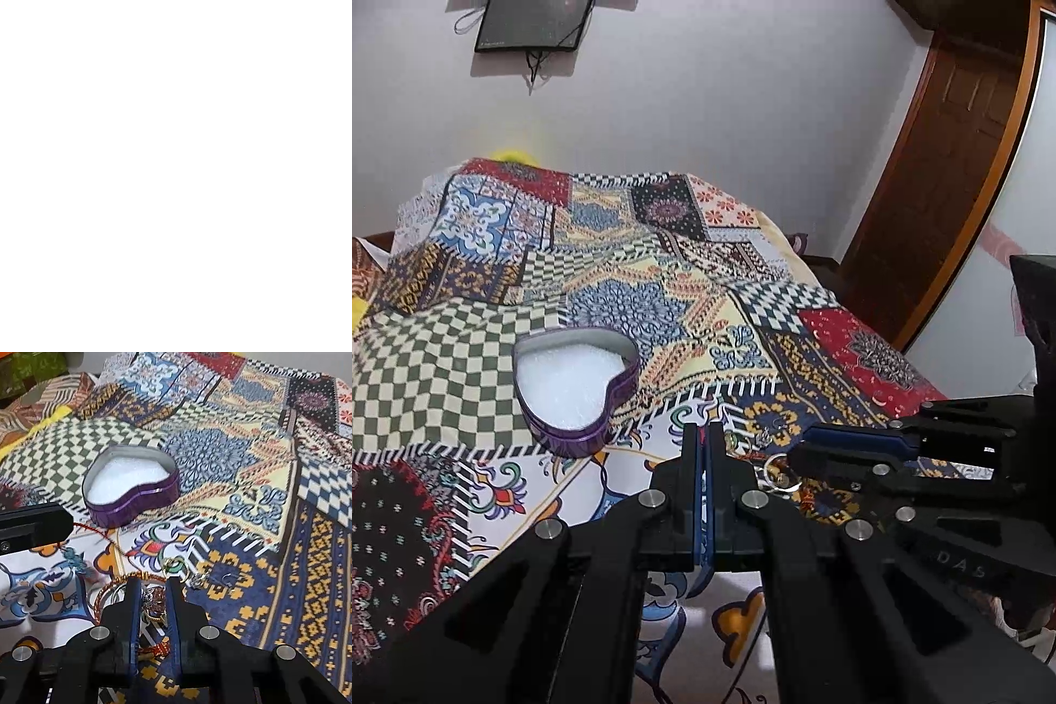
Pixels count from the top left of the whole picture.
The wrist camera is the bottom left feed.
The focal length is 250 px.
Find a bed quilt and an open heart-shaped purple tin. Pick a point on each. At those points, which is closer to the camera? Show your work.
Bed quilt: pixel (338, 515), depth ≈ 20.2 cm
Open heart-shaped purple tin: pixel (131, 491), depth ≈ 23.1 cm
Depths: 20.2 < 23.1
Closer to the camera: bed quilt
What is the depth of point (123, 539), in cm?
20.2
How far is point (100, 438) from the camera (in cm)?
34.6
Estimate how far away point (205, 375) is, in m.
0.520
